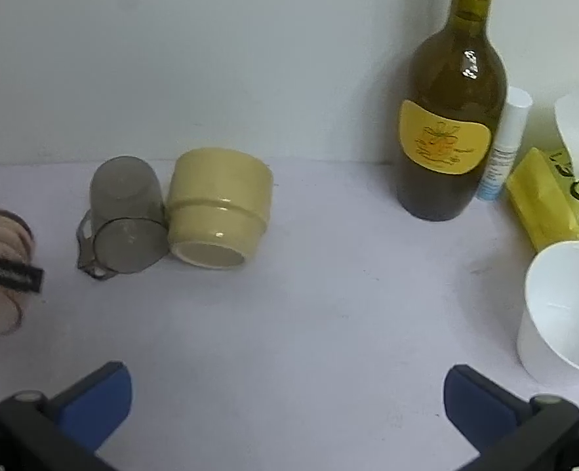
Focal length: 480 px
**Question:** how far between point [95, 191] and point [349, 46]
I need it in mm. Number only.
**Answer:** 274

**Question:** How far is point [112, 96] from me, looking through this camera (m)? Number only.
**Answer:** 0.48

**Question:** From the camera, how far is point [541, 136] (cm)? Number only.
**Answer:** 45

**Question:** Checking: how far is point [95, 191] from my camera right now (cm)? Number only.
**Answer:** 44

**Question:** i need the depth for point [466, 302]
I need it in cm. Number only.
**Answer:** 41

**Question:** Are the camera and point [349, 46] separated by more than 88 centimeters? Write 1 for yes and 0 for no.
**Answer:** 0

